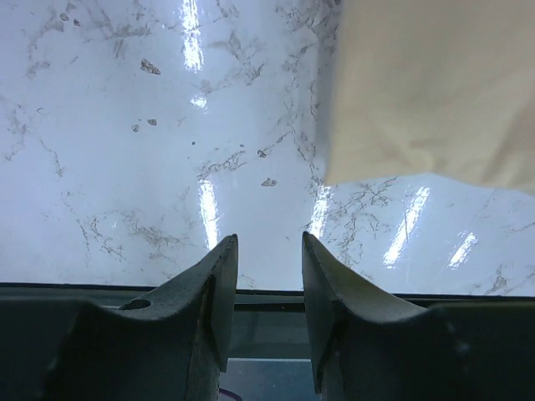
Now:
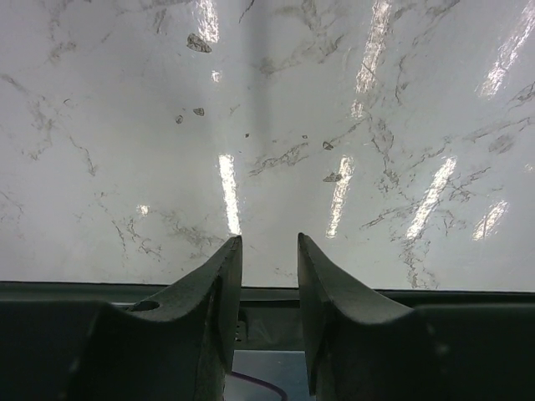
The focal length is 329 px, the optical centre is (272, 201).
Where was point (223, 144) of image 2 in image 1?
[174, 150]
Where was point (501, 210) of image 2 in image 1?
[416, 215]
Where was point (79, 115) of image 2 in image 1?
[50, 122]
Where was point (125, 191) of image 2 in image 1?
[89, 192]
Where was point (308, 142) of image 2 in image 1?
[244, 150]
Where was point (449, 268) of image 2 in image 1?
[383, 270]
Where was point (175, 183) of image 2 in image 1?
[134, 185]
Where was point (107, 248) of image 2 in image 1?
[71, 247]
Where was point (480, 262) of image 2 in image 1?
[409, 265]
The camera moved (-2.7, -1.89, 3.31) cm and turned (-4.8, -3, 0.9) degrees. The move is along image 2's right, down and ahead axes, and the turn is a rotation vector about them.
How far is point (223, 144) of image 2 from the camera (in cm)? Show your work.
Match in image 1: (174, 150)
Lens distortion: small
With the camera's turn undone = (174, 150) rotated by (4.8, 3, -0.9) degrees = (190, 124)
Disparity in x = 190 - 223 = -33 px
Pixels from centre = 190 - 272 = -82 px
Depth = (focal length * move right - pixels from centre * move ahead) / disparity = (329 * (-2.7) - (-82) * 3.31) / (-33) = (-888.3 - (-271.42)) / (-33) = -616.88 / (-33) = 18.7 cm
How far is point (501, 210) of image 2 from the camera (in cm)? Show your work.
Match in image 1: (416, 215)
Lens distortion: small
With the camera's turn undone = (416, 215) rotated by (4.8, 3, -0.9) degrees = (437, 185)
Disparity in x = 437 - 501 = -64 px
Pixels from centre = 437 - 272 = 165 px
Depth = (focal length * move right - pixels from centre * move ahead) / disparity = (329 * (-2.7) - 165 * 3.31) / (-64) = (-888.3 - 546.15) / (-64) = -1434.45 / (-64) = 22.4 cm
